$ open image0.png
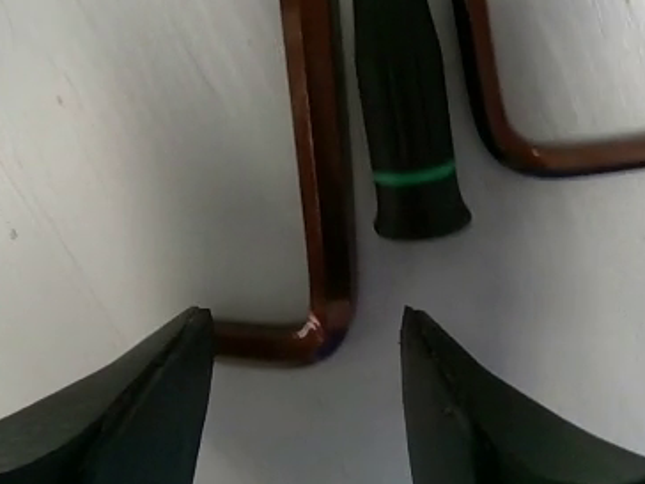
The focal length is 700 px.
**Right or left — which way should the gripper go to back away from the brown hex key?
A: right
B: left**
B

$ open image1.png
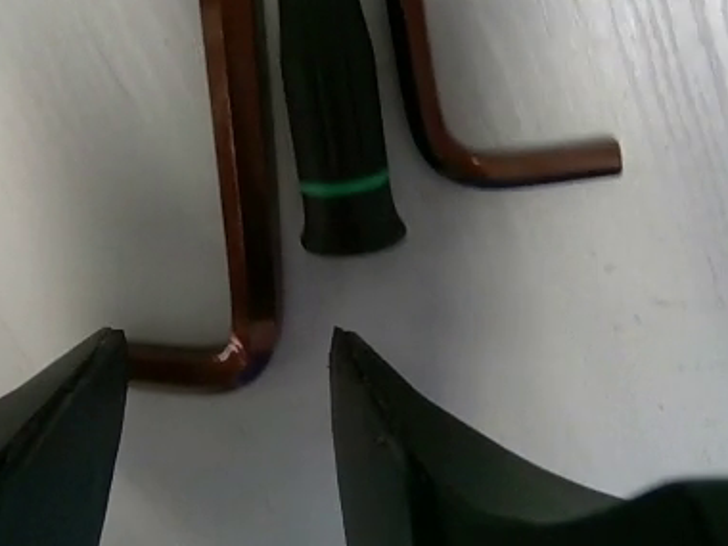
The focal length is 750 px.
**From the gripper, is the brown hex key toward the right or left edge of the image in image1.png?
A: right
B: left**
A

